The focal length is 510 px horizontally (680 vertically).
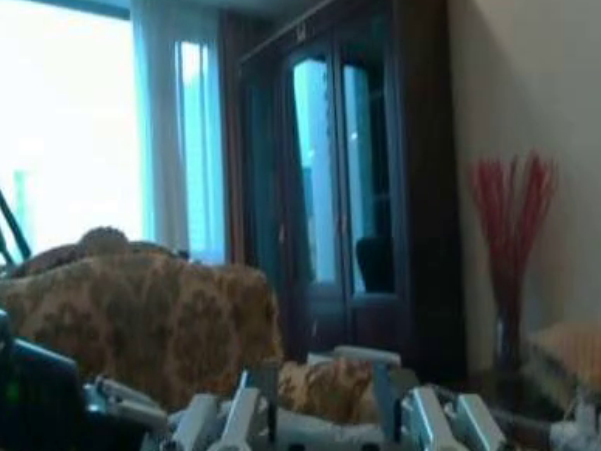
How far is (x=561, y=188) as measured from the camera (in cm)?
215.0

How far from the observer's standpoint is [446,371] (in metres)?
2.428

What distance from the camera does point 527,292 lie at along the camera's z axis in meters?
2.264

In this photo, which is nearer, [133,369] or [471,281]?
[133,369]

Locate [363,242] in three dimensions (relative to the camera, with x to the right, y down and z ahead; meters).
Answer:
(0.322, 0.064, 2.606)

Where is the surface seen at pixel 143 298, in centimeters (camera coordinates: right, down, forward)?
(-42.8, 14.7, 136.2)

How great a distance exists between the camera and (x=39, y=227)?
3039 millimetres

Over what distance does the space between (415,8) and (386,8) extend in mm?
153

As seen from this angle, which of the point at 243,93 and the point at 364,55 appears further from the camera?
the point at 243,93

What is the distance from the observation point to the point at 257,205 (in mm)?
3435

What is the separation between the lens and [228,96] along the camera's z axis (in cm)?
363.3

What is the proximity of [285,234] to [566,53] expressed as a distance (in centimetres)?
170.3

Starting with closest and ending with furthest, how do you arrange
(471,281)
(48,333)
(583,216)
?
1. (48,333)
2. (583,216)
3. (471,281)

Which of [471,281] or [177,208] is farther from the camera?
[177,208]

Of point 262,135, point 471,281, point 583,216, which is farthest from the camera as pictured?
point 262,135

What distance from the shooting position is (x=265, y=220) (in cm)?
334.4

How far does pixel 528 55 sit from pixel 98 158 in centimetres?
259.3

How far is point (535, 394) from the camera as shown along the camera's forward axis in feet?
6.007

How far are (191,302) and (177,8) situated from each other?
2.474 metres

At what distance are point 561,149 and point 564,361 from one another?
0.824 m

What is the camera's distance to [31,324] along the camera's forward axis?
3.999ft

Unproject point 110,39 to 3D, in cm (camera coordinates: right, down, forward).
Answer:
(-129.5, -95.2, 339.8)

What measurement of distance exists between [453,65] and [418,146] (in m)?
0.461
